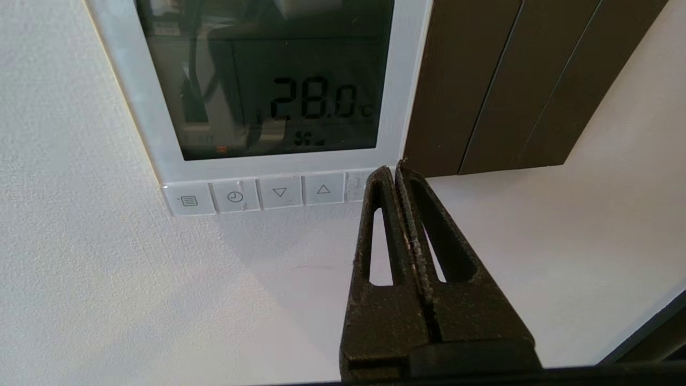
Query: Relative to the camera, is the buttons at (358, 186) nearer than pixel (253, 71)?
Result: no
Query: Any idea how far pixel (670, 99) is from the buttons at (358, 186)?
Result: The buttons at (358, 186) lie at a distance from pixel (670, 99) of about 154 millimetres.
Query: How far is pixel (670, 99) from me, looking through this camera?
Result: From where the picture was taken, pixel (670, 99) is about 158 millimetres away.
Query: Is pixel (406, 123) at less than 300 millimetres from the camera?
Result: yes
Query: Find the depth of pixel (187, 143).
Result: Judging by eye, pixel (187, 143) is 104 millimetres from the camera.
